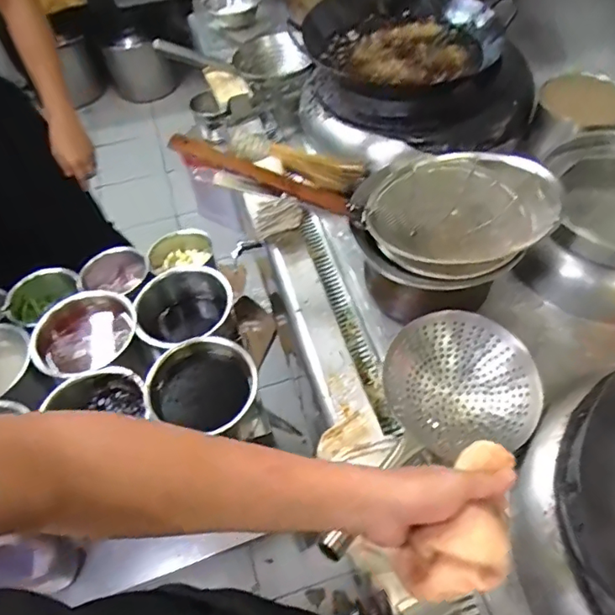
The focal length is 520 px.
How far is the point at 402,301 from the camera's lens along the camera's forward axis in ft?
3.00

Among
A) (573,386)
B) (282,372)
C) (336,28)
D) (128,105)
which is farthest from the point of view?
(128,105)

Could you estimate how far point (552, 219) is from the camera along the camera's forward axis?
29.51 inches

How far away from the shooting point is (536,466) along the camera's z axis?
70.3 centimetres

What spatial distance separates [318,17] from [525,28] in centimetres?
76.9

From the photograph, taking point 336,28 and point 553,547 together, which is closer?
point 553,547

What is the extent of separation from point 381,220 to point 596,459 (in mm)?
444

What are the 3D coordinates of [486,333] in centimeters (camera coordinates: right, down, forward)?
(28.0, 4.2, 81.2)

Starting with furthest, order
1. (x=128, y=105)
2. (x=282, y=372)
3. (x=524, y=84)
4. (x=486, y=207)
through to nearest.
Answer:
(x=128, y=105), (x=282, y=372), (x=524, y=84), (x=486, y=207)

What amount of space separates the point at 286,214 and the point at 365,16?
574 mm

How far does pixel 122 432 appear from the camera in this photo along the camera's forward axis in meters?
0.38

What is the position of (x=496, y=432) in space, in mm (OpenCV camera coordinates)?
(281, 185, 769)

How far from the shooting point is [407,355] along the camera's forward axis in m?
0.83

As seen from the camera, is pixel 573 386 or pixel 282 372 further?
pixel 282 372

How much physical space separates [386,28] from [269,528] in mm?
1104

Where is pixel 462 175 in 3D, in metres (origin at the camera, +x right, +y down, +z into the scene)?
(0.262, -0.223, 0.873)

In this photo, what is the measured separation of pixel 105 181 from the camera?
84.14 inches

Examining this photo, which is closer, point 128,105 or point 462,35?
point 462,35

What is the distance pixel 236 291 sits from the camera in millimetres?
1821

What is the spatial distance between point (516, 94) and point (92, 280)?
0.91 metres

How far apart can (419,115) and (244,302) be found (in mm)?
940

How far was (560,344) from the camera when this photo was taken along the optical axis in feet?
3.00

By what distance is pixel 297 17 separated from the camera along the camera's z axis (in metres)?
1.37
